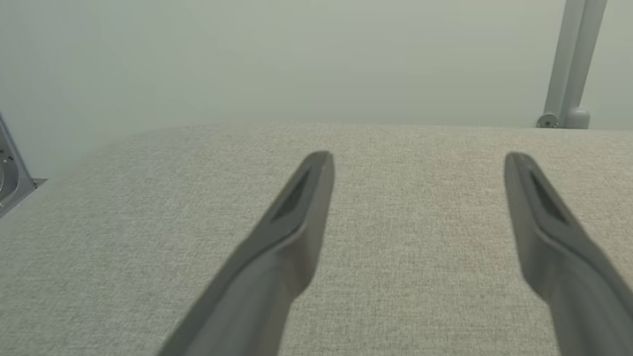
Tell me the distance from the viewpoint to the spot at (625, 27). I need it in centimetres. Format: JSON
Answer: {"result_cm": 58.8}
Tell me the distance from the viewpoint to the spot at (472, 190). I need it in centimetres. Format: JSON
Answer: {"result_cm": 31.3}
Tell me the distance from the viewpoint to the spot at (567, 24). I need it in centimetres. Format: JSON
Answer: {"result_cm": 59.9}
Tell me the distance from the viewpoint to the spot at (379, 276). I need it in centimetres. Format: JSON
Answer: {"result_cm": 25.8}
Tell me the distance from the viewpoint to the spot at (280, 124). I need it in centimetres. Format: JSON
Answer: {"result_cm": 44.9}
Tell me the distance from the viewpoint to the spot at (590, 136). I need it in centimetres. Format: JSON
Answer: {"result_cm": 38.4}
